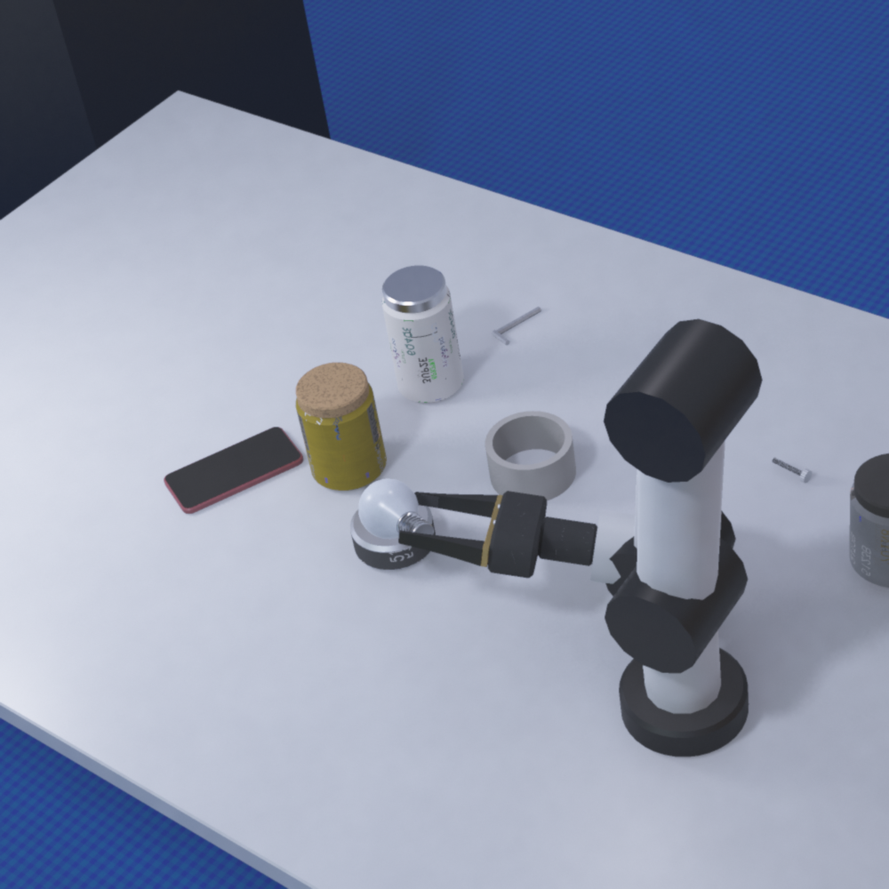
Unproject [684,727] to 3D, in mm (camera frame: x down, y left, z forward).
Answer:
(252, -214, 1733)

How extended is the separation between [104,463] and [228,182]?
541mm

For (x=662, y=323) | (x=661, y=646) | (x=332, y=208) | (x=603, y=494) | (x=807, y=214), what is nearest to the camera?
(x=661, y=646)

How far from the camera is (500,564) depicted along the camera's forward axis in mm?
1791

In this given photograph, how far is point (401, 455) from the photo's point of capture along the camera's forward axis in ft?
6.906

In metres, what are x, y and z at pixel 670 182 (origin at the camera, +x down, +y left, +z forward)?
(-0.515, -0.445, 3.823)

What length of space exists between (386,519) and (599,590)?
9.31 inches

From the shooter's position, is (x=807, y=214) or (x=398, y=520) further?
(x=807, y=214)

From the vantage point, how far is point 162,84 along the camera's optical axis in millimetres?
2924

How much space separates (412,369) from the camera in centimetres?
212.7

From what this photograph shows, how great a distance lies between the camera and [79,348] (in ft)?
7.623

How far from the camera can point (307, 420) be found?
6.608 feet

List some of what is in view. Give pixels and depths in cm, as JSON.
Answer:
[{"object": "bulb", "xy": [391, 509], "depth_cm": 183.2}, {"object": "jar", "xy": [422, 333], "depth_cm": 209.1}]

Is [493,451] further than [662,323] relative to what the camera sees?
No

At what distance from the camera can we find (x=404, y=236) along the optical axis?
7.894ft

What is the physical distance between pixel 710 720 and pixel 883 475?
0.972ft

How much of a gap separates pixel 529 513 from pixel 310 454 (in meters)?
0.319

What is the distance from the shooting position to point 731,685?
5.779 ft
